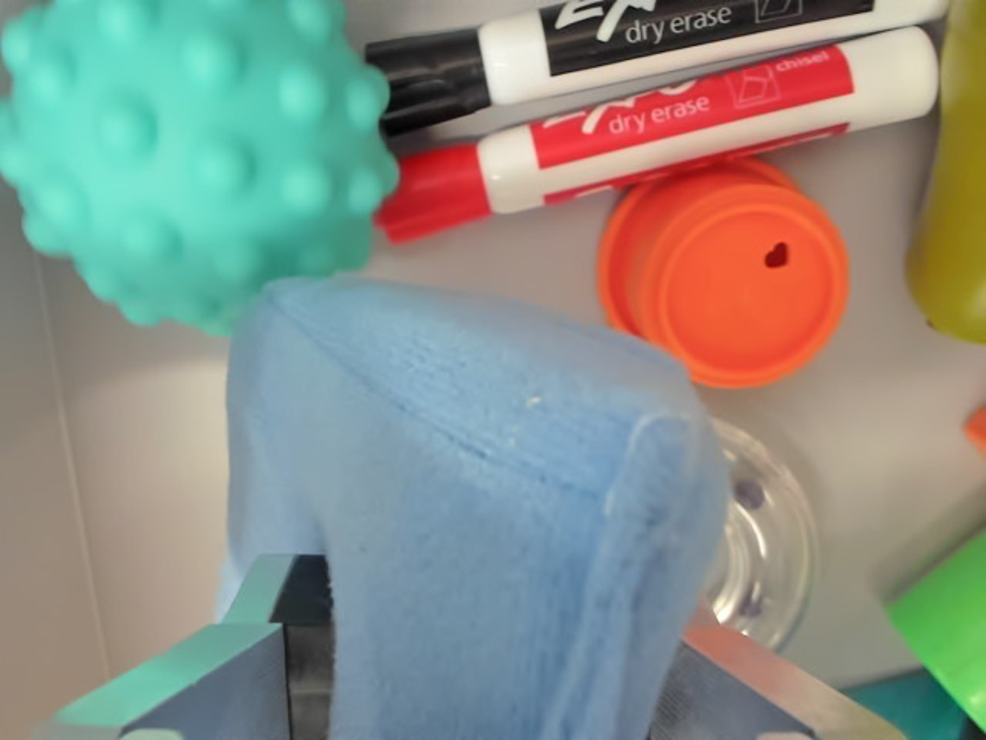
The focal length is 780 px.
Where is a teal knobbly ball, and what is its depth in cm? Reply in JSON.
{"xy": [193, 150], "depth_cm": 11.7}
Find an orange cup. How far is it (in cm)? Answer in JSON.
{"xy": [724, 269], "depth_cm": 15.2}
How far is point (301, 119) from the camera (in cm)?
12.3
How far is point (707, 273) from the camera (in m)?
0.15
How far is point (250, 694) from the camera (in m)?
0.09
